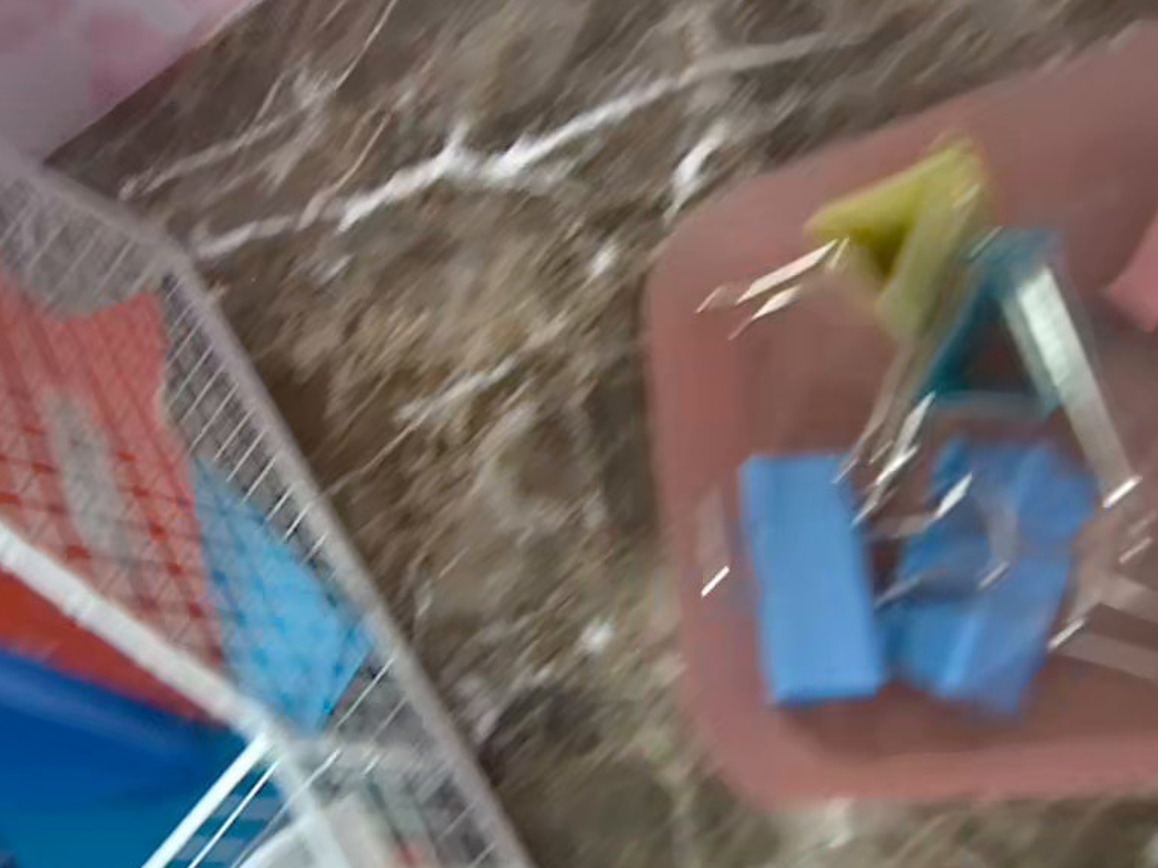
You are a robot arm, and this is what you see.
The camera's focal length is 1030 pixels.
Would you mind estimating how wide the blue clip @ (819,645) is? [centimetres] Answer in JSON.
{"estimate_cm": 2.6}

